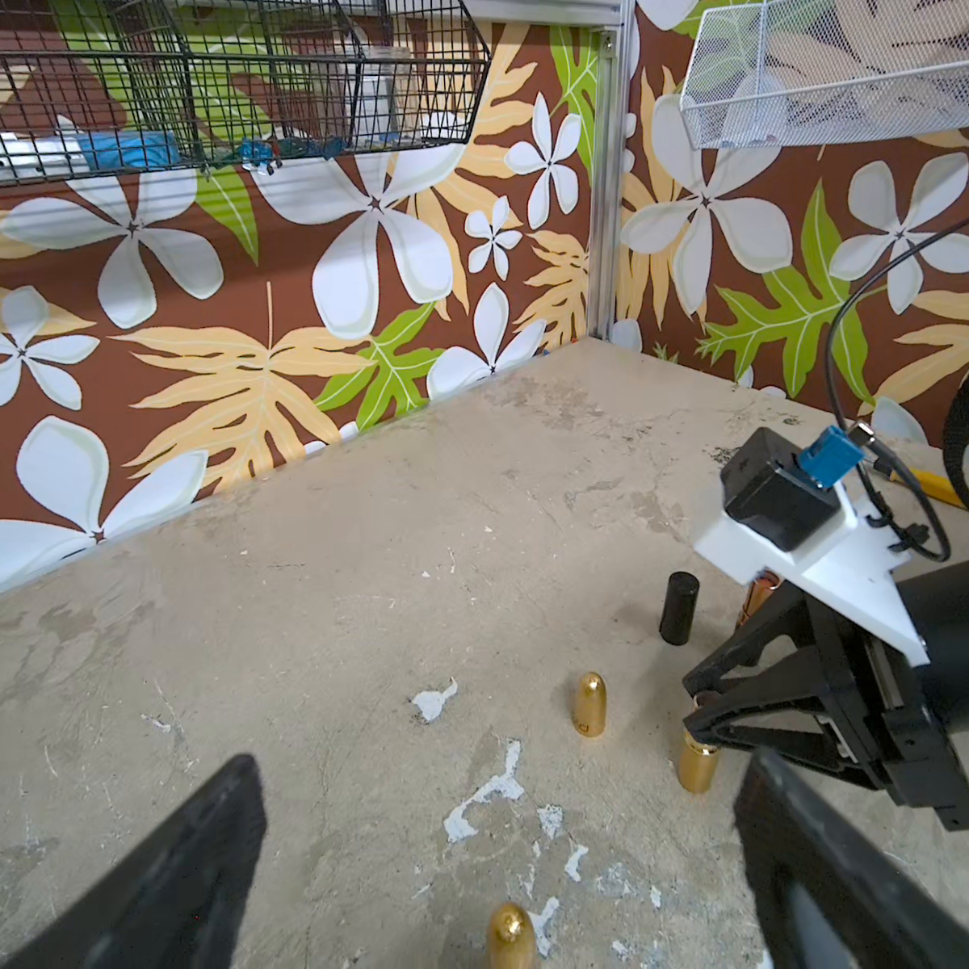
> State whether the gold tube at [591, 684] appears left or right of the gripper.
Right
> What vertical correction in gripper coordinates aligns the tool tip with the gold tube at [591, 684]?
153 mm down
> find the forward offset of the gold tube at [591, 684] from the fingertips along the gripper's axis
Around 166 mm
